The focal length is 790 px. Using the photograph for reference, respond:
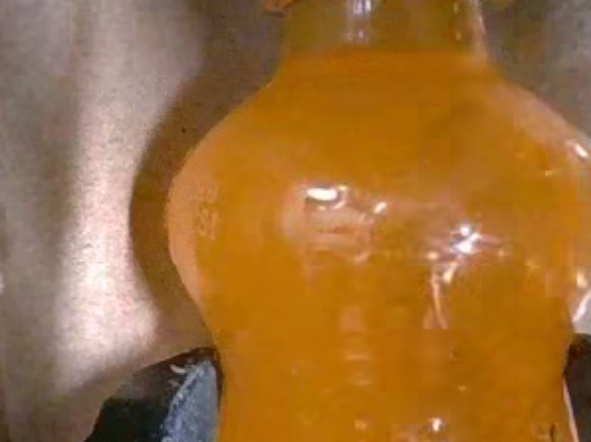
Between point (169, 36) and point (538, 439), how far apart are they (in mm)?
73

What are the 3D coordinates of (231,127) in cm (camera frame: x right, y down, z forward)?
(-0.8, -1.1, 9.6)

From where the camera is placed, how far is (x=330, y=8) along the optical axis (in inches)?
3.68

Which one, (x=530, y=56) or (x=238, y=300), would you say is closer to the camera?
(x=238, y=300)

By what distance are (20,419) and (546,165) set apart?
0.244 ft

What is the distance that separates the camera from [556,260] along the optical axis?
91 mm

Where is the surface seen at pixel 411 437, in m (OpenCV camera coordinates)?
(0.014, 0.025, 0.089)

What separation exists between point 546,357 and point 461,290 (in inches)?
0.66

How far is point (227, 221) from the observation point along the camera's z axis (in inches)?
3.65

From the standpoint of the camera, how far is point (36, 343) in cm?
10.3

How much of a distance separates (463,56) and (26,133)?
2.17 inches

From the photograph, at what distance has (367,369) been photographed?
0.287 feet

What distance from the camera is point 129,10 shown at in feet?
0.35

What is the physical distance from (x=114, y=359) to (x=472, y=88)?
6.1 centimetres

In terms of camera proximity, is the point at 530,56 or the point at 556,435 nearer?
the point at 556,435

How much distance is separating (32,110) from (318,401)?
5.2cm

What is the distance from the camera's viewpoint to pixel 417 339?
8.6 centimetres

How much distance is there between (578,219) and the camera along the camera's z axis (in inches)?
3.69

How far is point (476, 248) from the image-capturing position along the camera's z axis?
8.6cm

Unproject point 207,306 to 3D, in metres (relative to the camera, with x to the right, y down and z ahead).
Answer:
(-0.011, 0.011, 0.099)
